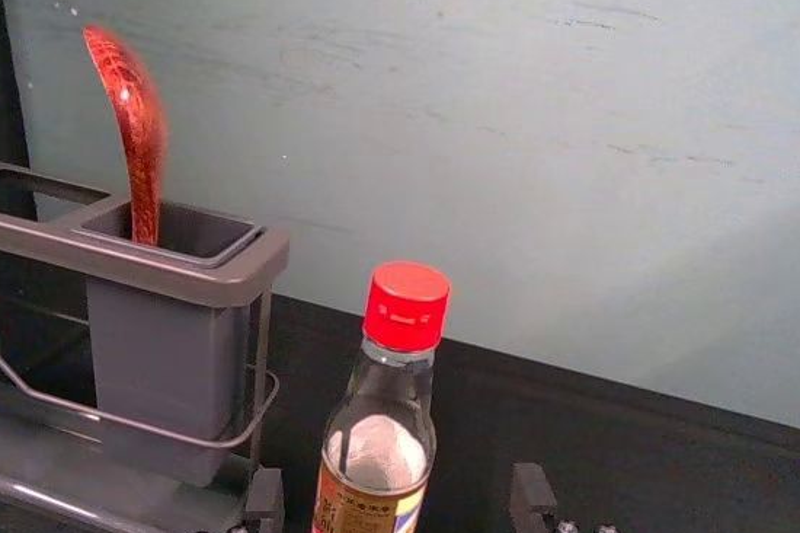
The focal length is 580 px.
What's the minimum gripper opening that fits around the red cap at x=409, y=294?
around 2.7 cm
